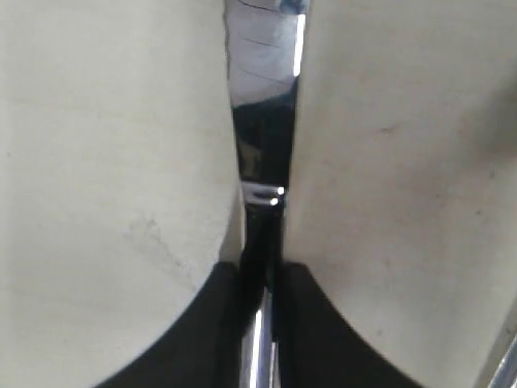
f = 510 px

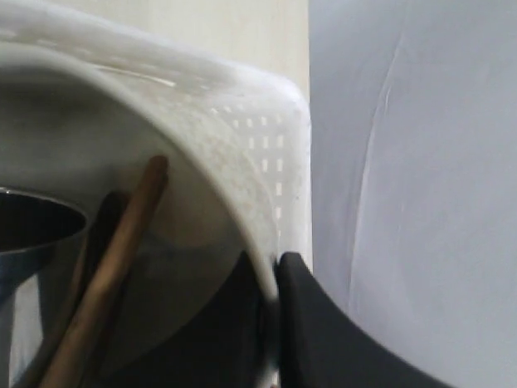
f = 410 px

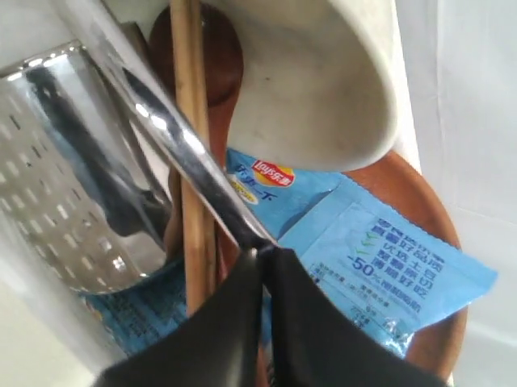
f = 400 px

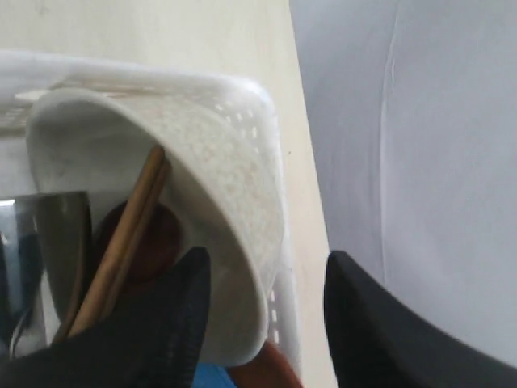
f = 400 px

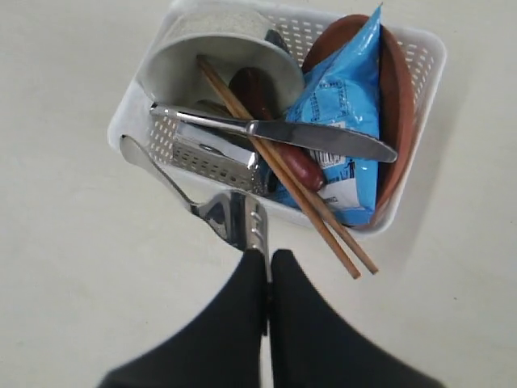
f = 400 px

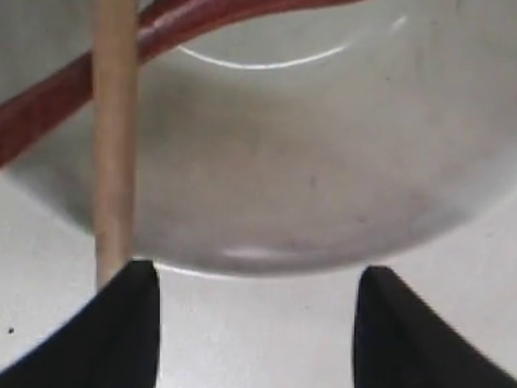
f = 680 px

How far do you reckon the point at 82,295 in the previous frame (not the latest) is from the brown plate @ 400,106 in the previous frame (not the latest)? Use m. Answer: 0.318
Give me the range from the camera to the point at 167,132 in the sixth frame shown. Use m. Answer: 0.151
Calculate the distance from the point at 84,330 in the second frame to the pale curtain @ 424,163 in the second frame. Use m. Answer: 0.527
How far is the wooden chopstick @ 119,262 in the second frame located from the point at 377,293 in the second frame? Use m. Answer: 0.553
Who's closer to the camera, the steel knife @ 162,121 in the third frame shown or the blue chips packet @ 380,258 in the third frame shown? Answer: steel knife
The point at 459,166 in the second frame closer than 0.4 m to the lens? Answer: nope
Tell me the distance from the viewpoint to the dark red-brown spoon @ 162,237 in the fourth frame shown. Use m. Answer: 0.196
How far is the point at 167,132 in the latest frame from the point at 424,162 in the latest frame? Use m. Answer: 0.057
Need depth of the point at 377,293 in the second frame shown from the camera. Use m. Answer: 0.618
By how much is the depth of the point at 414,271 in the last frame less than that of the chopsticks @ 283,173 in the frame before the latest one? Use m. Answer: 0.034
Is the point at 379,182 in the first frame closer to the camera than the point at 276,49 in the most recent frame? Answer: yep
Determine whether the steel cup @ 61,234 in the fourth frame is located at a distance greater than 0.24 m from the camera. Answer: nope
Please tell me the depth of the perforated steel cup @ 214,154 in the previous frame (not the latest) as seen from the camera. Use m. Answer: 0.306
